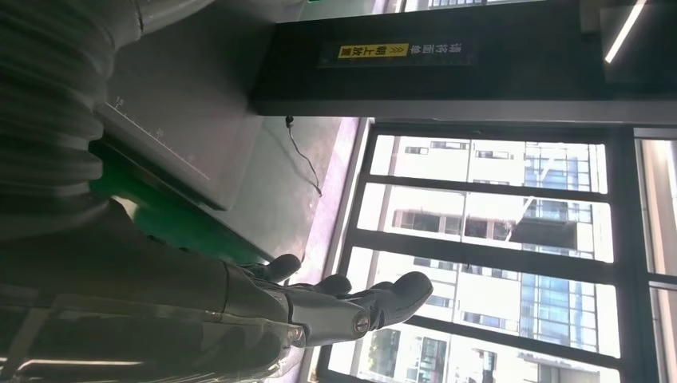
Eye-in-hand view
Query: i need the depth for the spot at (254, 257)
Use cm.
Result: 62.6 cm
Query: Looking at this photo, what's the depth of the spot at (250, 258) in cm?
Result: 61.1 cm
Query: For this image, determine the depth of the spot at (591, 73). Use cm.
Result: 33.5 cm
